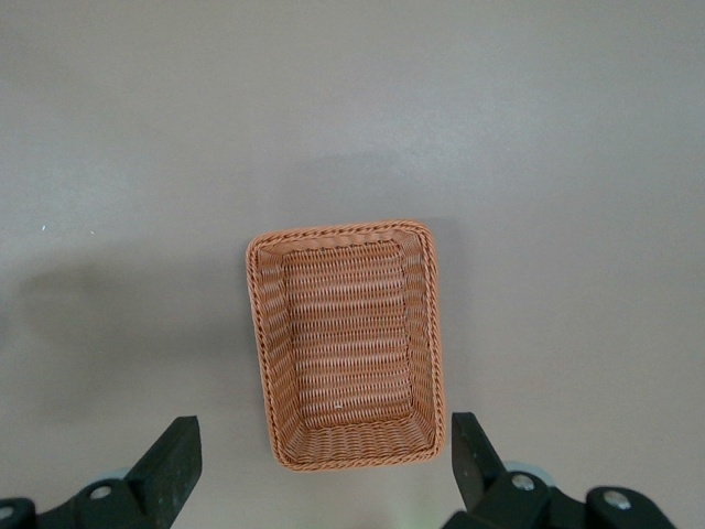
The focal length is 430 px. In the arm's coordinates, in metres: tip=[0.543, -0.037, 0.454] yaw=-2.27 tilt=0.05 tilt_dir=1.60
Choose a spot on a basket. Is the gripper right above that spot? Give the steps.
Basket: pixel (344, 297)
Going straight down, the gripper lands at: (356, 261)
Error right in the image ≈ -0.019 m
Error up in the image ≈ -0.051 m
Image right, in the arm's axes = (cos(yaw), sin(yaw)) = (cos(-2.27), sin(-2.27)) = (-0.644, -0.765)
Image up, in the arm's axes = (-sin(yaw), cos(yaw)) = (0.765, -0.644)
Move = error right × image right + error up × image up = -0.019 × (-0.644, -0.765) + (-0.051) × (0.765, -0.644) = (-0.027, 0.047) m
New position = tip + move = (0.543, -0.037) + (-0.027, 0.047) = (0.516, 0.010) m
Distance to move = √((-0.027)² + 0.047²) = 0.054 m
Lined up (within 0.02 m)? 0.054 ≥ 0.02, so no
